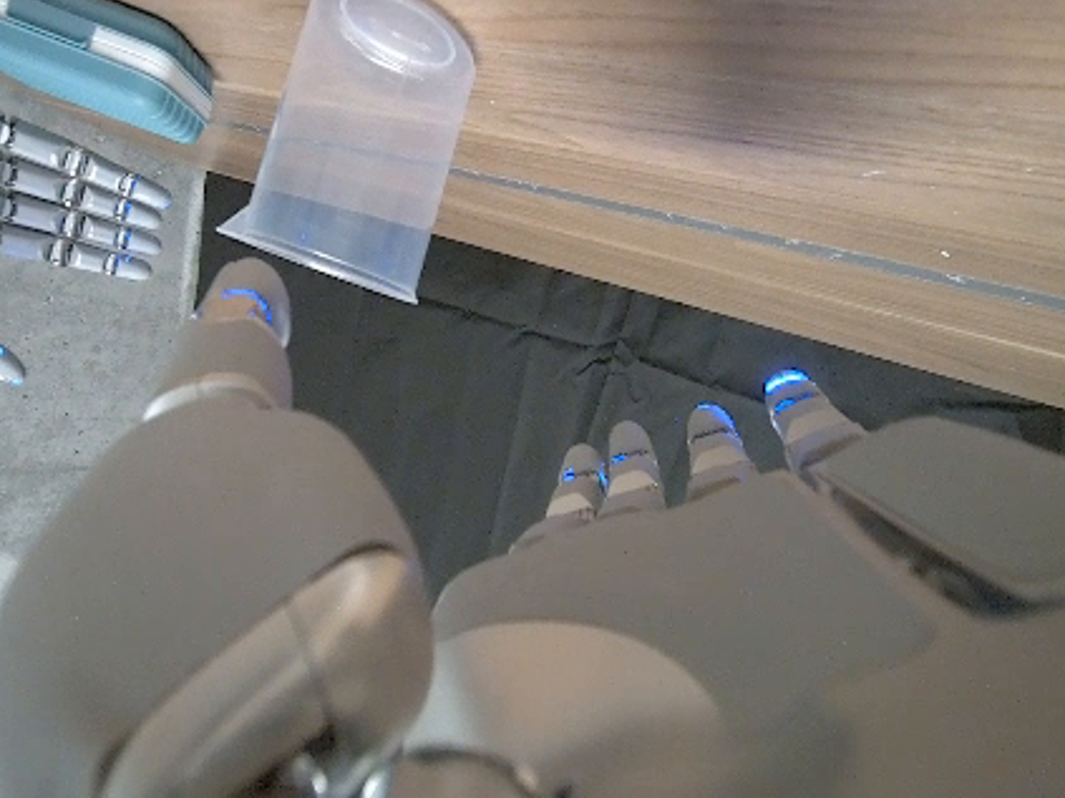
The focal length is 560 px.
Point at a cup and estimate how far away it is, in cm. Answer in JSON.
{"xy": [348, 132], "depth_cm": 20.3}
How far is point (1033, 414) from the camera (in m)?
0.532
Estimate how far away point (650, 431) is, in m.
0.668
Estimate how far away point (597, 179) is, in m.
0.309
